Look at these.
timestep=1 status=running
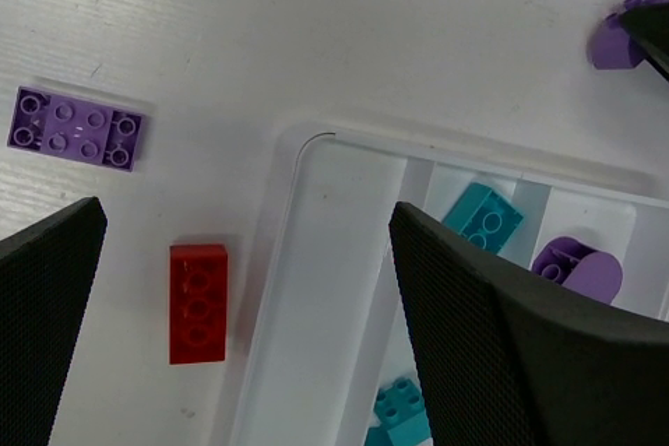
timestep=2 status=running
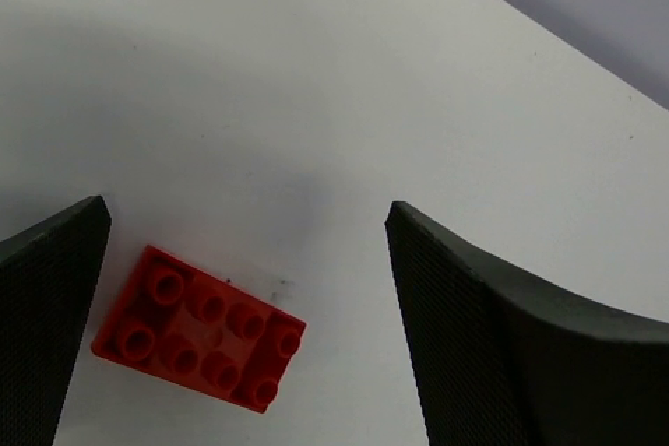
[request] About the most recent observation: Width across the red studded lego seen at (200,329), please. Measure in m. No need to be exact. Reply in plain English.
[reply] In reality, the red studded lego seen at (200,329) is 0.03 metres wide.
